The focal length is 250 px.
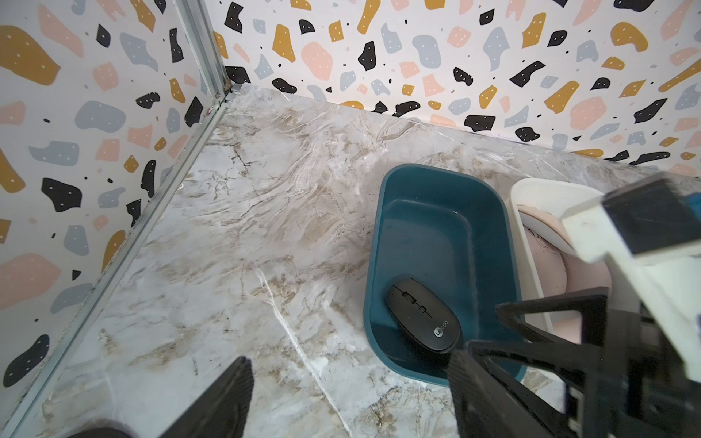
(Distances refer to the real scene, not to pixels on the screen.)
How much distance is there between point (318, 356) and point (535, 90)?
0.527 metres

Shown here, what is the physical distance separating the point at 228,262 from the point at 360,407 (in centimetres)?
22.0

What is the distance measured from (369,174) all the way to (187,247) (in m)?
0.280

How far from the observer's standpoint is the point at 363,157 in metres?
0.421

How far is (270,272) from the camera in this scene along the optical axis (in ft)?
1.026

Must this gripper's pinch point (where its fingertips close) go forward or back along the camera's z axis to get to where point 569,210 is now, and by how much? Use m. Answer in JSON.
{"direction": "forward", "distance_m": 0.050}

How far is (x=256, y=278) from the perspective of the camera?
1.008 ft

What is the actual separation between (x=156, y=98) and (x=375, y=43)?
0.353 metres

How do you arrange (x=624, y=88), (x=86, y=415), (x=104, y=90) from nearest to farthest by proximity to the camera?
(x=86, y=415), (x=104, y=90), (x=624, y=88)

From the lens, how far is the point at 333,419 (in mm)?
249

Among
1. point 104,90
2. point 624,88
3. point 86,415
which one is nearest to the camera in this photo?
point 86,415

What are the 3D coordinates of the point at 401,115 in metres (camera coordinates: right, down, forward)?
(0.112, -0.213, 0.495)

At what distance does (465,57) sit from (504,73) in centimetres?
7.2

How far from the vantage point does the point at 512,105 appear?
1.465 ft

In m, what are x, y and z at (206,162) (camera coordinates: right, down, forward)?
(-0.219, -0.096, 0.385)

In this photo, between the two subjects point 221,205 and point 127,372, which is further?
point 221,205

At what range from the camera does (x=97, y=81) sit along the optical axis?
294 millimetres

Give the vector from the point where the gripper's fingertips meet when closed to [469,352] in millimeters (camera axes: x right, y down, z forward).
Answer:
(96, 41, 96)

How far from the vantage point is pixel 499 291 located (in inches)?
11.22

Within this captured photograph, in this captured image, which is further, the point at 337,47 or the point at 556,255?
the point at 337,47

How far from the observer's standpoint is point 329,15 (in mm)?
383

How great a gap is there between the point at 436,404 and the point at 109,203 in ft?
1.553

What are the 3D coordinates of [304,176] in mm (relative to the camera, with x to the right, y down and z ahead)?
(-66, -76, 389)

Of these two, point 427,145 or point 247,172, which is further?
point 427,145

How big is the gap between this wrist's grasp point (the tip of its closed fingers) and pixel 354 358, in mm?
201

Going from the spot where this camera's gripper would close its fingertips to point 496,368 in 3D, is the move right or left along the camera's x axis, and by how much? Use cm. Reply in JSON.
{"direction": "right", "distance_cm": 10.3}

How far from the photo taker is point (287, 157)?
1.324 feet
